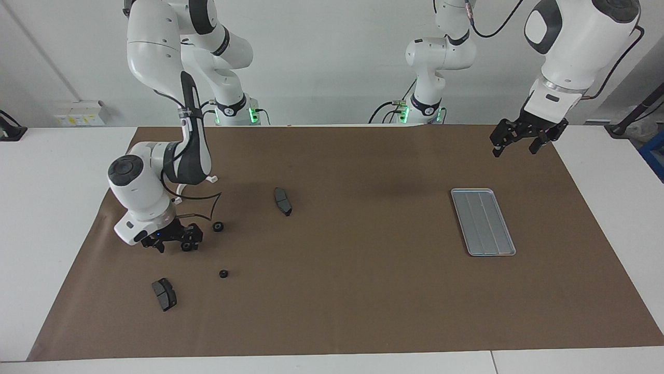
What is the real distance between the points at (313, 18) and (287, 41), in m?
0.176
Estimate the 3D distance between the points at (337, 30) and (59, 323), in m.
1.537
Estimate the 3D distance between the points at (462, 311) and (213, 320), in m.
0.652
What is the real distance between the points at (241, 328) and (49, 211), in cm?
73.4
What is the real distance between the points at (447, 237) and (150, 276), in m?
0.866
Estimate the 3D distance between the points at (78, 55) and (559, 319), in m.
2.277
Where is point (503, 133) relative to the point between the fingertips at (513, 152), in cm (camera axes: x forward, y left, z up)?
-7.7, 6.4, 3.4
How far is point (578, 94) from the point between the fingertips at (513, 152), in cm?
20.9
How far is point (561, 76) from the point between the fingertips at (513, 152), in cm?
22.9
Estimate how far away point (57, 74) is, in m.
1.686
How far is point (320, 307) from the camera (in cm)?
84.5
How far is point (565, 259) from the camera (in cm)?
94.3
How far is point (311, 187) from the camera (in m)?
1.074
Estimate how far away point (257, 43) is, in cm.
161.9
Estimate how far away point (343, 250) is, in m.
0.941
